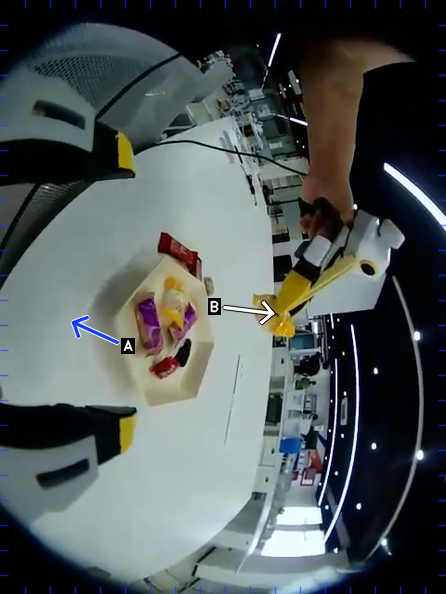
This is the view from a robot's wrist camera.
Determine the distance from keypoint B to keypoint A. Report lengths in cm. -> 21.0 centimeters.
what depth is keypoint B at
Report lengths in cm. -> 20.5 centimeters.
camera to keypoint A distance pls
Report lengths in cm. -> 15.5 centimeters.
